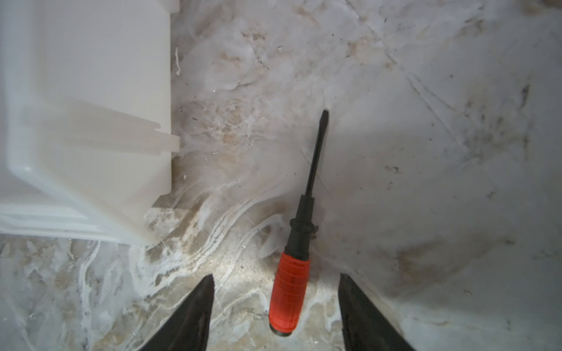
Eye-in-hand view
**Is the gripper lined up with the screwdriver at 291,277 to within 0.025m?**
yes

